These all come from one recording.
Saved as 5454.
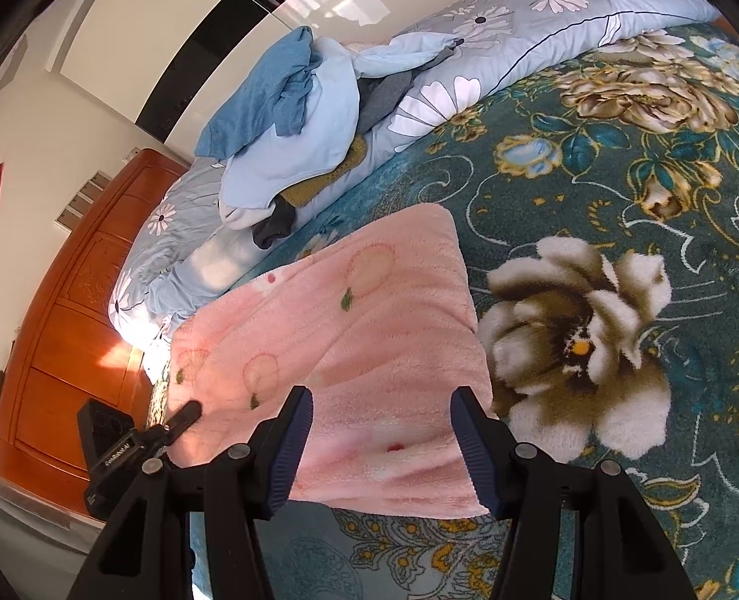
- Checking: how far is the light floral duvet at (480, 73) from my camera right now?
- 12.2 inches
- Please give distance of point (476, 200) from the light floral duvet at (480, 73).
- 8.7 inches
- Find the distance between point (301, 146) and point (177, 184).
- 40.4 inches
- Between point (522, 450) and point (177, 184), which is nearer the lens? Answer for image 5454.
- point (522, 450)
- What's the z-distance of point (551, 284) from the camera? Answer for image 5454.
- 7.4 inches
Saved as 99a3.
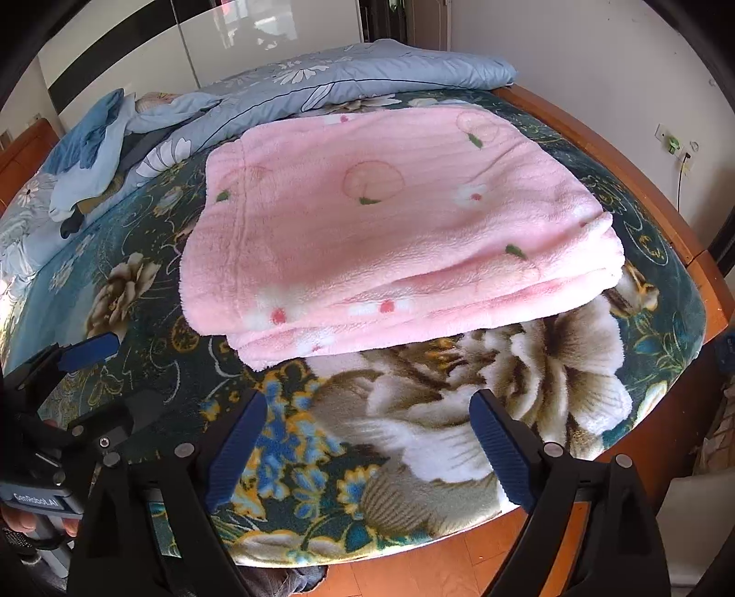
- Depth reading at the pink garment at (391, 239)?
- 5.3 inches
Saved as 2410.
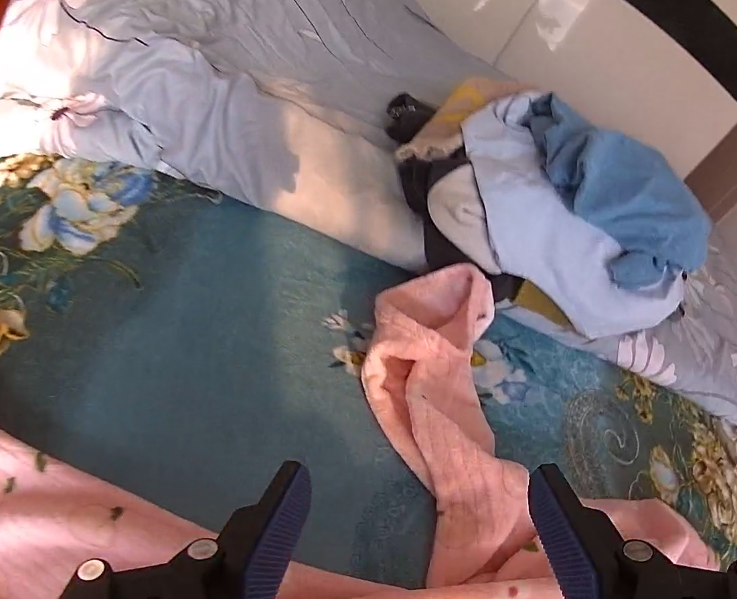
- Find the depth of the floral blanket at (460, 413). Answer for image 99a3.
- 6.4 inches
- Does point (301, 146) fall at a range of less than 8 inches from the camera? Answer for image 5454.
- no
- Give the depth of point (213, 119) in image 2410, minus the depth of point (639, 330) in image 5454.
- 11.1 inches
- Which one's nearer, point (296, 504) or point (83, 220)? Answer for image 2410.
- point (296, 504)
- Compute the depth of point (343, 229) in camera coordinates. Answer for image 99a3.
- 5.6 inches
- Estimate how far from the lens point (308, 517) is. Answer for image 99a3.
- 5.6 inches
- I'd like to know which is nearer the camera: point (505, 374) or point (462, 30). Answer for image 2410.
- point (505, 374)
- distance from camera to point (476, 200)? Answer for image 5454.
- 10.8 inches
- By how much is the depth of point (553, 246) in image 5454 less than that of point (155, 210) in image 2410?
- 9.6 inches
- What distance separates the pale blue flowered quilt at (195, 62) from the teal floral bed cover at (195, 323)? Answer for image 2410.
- 12.0 inches
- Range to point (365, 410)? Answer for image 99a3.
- 6.8 inches
